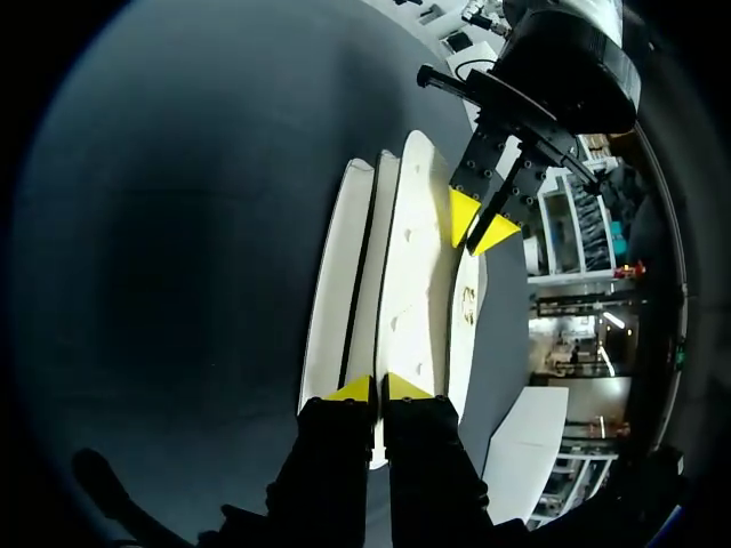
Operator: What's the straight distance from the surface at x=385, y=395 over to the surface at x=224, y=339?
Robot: 87 millimetres
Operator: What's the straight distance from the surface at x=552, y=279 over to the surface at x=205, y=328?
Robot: 2554 millimetres
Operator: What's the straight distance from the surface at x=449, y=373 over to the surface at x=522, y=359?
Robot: 534 millimetres
